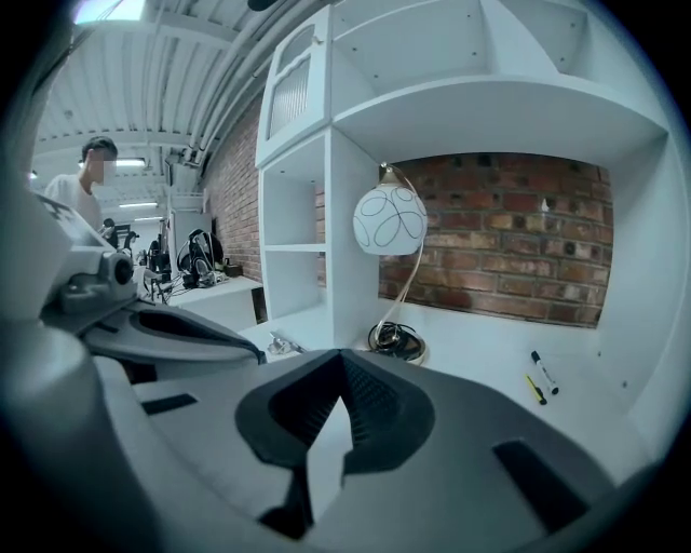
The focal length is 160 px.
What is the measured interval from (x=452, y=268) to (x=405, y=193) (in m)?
0.329

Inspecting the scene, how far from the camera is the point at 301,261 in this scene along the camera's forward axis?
586 mm

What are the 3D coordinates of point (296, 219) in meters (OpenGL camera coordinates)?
(-0.165, 0.175, -0.549)

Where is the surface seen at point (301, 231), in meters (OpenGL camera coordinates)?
(-0.151, 0.138, -0.574)

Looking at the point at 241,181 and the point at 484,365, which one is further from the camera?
the point at 241,181

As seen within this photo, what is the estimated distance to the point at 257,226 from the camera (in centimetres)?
111.4

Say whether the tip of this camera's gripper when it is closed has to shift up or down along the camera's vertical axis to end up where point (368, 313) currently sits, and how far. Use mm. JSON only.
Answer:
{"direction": "down", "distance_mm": 78}

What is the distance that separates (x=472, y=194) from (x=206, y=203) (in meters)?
3.516

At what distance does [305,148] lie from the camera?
1.071 ft

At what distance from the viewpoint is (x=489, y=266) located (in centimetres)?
37.0

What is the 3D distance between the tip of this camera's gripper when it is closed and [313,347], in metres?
0.317

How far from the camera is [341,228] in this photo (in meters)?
0.325

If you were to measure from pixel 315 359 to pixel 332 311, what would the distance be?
0.239 meters

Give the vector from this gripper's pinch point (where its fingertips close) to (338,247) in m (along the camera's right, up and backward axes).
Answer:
(-0.003, 0.096, -0.216)

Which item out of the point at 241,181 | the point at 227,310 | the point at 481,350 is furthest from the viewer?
the point at 241,181

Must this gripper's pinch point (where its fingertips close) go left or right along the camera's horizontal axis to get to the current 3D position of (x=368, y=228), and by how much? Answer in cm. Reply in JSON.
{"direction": "right", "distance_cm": 4.7}

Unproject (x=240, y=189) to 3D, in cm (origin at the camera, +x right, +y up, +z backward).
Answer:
(-95.5, 74.1, -127.3)

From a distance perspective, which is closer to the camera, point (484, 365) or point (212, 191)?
point (484, 365)

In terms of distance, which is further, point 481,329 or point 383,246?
point 481,329

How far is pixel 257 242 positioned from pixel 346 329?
1066 millimetres

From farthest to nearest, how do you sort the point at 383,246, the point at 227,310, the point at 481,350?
the point at 227,310
the point at 481,350
the point at 383,246

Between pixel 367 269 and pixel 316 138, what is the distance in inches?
13.23

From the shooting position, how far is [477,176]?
346 millimetres

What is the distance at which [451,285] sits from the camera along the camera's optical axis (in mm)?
443

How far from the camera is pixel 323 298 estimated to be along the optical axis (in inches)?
26.07

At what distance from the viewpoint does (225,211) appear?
1.606 m
